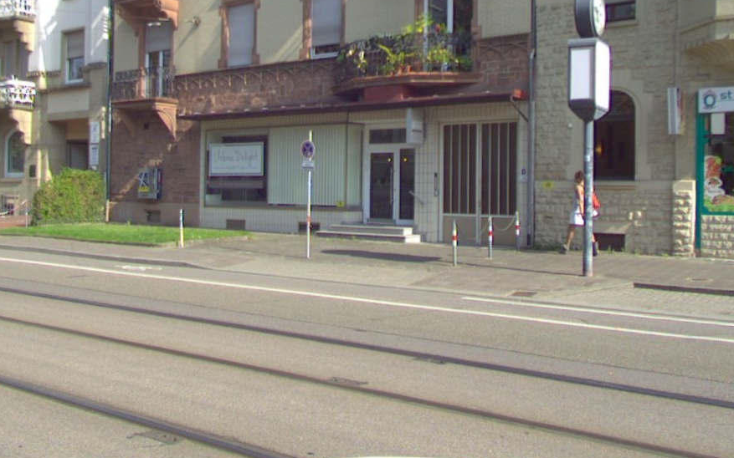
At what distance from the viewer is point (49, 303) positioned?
10.4 m

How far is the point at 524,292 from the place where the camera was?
1428 cm

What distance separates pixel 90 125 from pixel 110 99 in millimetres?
1269

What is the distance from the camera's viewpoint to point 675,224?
1837 cm

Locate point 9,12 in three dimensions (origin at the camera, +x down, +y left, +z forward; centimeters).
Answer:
(-867, 1470, 3273)

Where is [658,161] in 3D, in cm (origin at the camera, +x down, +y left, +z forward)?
(-144, -627, 1866)

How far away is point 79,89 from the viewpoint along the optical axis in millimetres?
29964

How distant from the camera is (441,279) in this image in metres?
15.5

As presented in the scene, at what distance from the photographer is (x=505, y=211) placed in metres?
21.1

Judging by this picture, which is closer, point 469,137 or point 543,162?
point 543,162

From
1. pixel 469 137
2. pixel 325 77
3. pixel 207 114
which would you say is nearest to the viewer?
pixel 469 137

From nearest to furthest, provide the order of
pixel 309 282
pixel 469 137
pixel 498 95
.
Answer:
pixel 309 282, pixel 498 95, pixel 469 137

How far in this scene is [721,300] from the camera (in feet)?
44.4

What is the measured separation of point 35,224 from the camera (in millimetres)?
27082

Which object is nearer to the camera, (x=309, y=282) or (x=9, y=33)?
(x=309, y=282)

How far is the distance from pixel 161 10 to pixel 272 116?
6.19 metres

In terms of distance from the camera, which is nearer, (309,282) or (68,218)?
(309,282)

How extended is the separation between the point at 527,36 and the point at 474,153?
3.10 meters

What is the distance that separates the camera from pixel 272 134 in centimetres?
2509

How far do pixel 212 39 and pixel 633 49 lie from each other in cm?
1345

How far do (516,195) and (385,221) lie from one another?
6.15 metres

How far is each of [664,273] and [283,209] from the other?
1228 cm

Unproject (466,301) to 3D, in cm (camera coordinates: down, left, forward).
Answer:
(107, -150, 1317)
